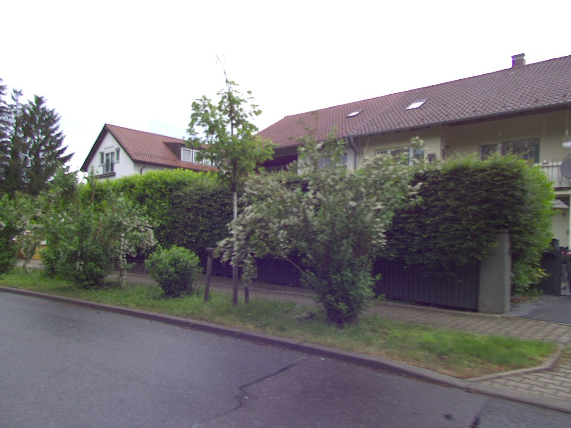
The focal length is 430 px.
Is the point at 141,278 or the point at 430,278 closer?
the point at 430,278

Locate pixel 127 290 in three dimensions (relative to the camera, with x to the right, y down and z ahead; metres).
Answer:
(-3.66, 1.73, 9.70)

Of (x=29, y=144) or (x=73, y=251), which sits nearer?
(x=73, y=251)

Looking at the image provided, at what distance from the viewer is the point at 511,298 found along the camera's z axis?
6953 millimetres

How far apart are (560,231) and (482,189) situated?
1.91 m

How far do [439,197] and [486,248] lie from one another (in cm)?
112

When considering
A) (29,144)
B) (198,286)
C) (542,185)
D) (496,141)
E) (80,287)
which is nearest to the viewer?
(542,185)

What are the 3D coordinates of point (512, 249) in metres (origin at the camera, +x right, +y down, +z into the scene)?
(3.69, 0.56, 7.09)

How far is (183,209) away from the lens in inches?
489

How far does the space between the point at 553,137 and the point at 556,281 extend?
8500 mm

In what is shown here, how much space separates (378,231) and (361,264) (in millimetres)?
521

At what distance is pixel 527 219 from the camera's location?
7.00 metres

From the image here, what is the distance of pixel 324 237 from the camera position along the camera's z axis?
19.1 feet

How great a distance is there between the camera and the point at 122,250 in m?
10.2

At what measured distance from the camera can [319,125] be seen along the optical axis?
4.91m

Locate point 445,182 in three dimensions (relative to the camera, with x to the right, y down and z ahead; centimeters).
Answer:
(282, -54, 767)

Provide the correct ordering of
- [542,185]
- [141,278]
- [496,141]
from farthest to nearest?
[496,141]
[141,278]
[542,185]

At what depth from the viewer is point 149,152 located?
37274 millimetres

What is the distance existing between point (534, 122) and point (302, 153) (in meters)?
14.5

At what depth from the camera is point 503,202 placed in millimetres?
7090

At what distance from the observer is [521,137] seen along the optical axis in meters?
17.2

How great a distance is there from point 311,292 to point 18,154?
1573 inches
